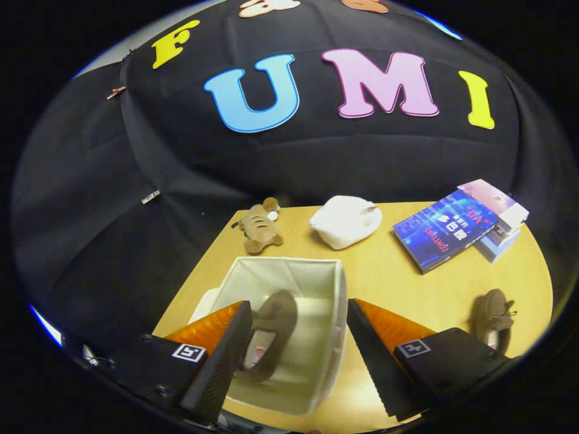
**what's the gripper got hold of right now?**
it doesn't seem to be gripping anything, the jaws are open.

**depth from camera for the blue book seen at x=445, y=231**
About 0.365 m.

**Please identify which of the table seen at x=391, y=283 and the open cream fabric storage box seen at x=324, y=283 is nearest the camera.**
The open cream fabric storage box is the nearer one.

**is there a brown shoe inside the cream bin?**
yes, there is

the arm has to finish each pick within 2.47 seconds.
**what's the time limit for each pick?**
each pick has to be done within 2.47 seconds.

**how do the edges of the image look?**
dark, with a curved fisheye look

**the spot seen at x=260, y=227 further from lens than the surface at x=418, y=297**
Yep.

